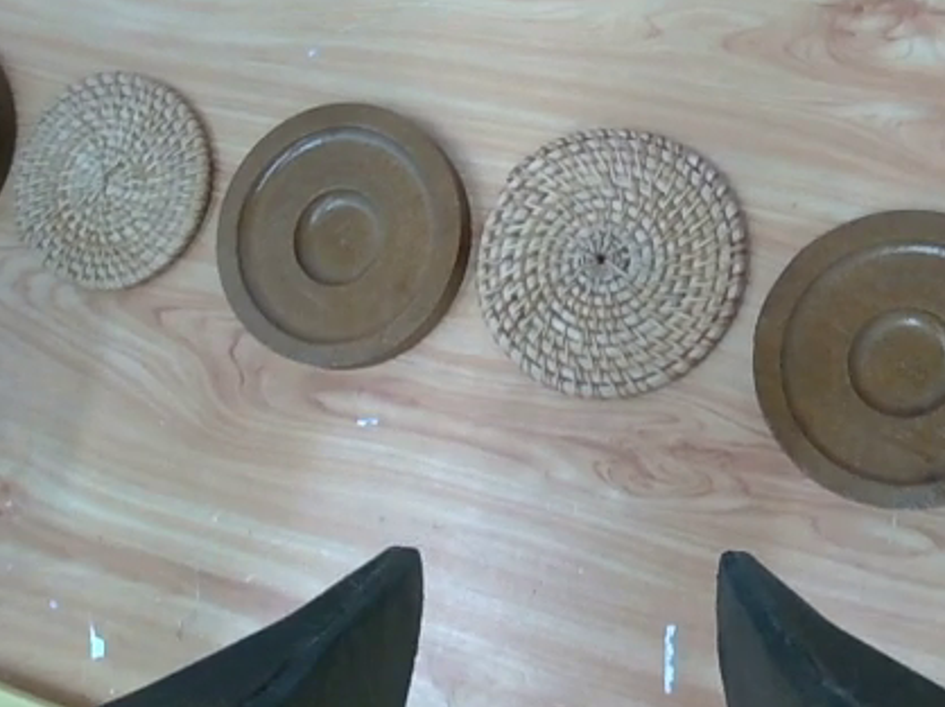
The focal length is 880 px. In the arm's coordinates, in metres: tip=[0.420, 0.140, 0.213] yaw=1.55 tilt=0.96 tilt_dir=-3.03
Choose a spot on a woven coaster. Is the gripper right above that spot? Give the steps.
Woven coaster: pixel (613, 249)
Going straight down, the gripper lands at: (675, 548)
Offset right in the image ≈ -0.022 m
Offset up in the image ≈ 0.117 m
Image right, in the arm's axes = (cos(yaw), sin(yaw)) = (cos(1.55), sin(1.55)) = (0.021, 1.000)
Image up, in the arm's axes = (-sin(yaw), cos(yaw)) = (-1.000, 0.021)
Move = offset right × image right + offset up × image up = -0.022 × (0.021, 1.000) + 0.117 × (-1.000, 0.021) = (-0.117, -0.020) m
Target = tip + move = (0.420, 0.140) + (-0.117, -0.020) = (0.303, 0.120) m
Distance to move = √((-0.117)² + (-0.020)²) = 0.119 m
Lined up (within 0.02 m)? 0.119 ≥ 0.02, so no
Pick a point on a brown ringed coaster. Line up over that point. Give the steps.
Brown ringed coaster: pixel (909, 328)
Going straight down, the gripper lands at: (675, 548)
Offset right in the image ≈ 0.087 m
Offset up in the image ≈ 0.081 m
Image right, in the arm's axes = (cos(yaw), sin(yaw)) = (cos(1.55), sin(1.55)) = (0.021, 1.000)
Image up, in the arm's axes = (-sin(yaw), cos(yaw)) = (-1.000, 0.021)
Move = offset right × image right + offset up × image up = 0.087 × (0.021, 1.000) + 0.081 × (-1.000, 0.021) = (-0.079, 0.089) m
Target = tip + move = (0.420, 0.140) + (-0.079, 0.089) = (0.341, 0.229) m
Distance to move = √((-0.079)² + 0.089²) = 0.119 m
Lined up already (within 0.02 m)? 0.119 ≥ 0.02, so no
